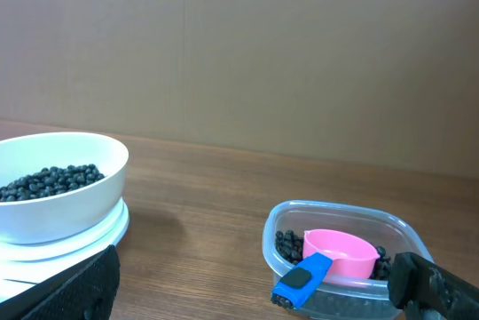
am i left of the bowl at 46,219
nope
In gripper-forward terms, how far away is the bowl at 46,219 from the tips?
141 mm from the fingertips.
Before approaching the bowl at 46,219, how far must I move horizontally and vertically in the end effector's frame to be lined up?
You'd move 196 mm to the left and 86 mm down.
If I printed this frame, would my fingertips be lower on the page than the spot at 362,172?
Yep.
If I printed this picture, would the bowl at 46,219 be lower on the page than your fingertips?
Nope.
